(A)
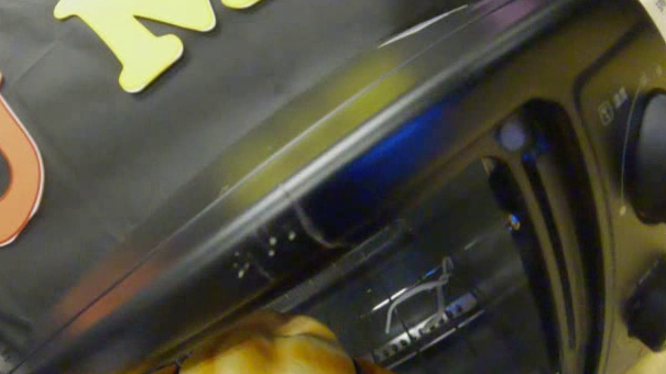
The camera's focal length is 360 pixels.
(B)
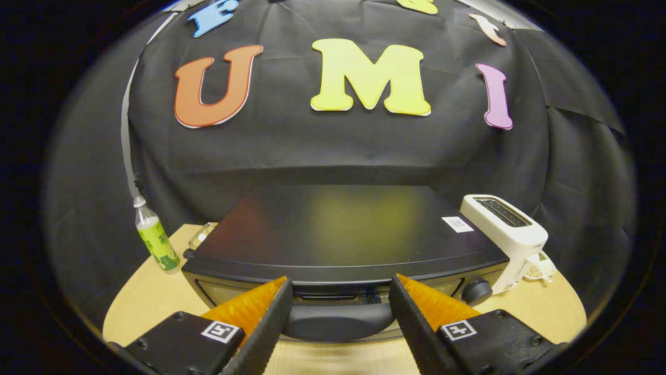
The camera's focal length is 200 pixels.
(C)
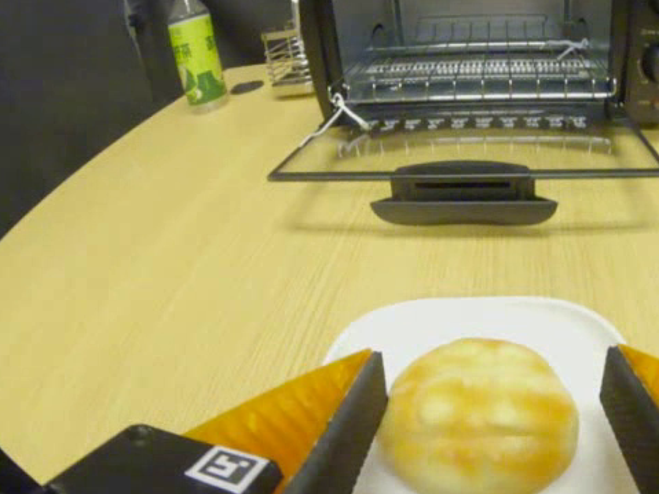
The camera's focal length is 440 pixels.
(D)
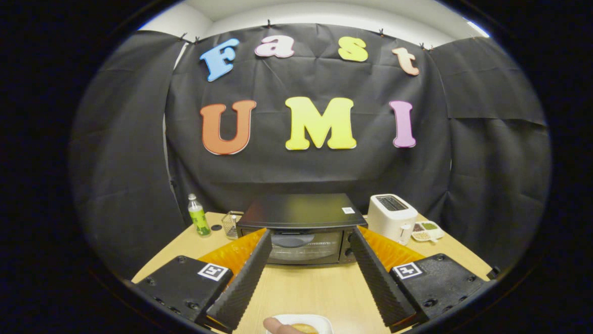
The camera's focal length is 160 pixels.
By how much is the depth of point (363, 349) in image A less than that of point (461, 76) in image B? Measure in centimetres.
27.9 centimeters
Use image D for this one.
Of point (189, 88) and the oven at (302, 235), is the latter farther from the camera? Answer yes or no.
no
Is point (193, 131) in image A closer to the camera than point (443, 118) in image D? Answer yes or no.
yes
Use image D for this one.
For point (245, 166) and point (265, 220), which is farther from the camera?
point (245, 166)
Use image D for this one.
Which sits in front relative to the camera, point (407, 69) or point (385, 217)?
point (385, 217)
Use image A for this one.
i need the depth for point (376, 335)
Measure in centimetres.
approximately 18.9 centimeters
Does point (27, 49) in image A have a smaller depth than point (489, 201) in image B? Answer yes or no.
no
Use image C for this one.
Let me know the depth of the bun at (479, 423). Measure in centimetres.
approximately 12.6 centimeters
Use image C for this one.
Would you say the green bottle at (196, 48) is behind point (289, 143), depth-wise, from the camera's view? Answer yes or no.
yes
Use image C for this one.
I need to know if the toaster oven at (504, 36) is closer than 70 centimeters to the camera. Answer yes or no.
yes
